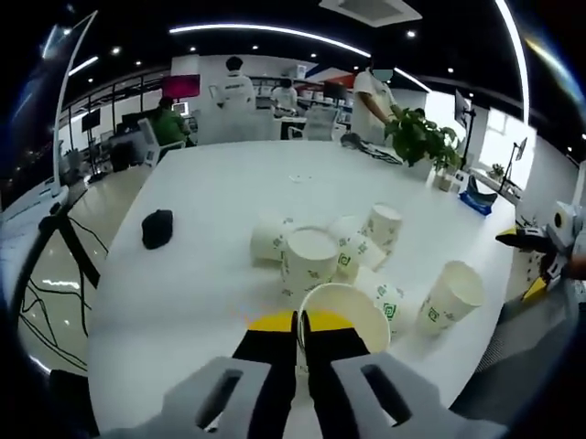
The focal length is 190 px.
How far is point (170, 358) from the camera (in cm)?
13.2
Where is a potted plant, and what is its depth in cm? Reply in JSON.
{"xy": [424, 144], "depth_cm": 63.4}
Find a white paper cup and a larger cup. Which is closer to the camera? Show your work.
White paper cup: at (273, 229), depth ≈ 24.4 cm
Larger cup: at (309, 255), depth ≈ 17.7 cm
Depths: 17.7 < 24.4
Closer: larger cup
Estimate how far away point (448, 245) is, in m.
0.344
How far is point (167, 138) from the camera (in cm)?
157.3
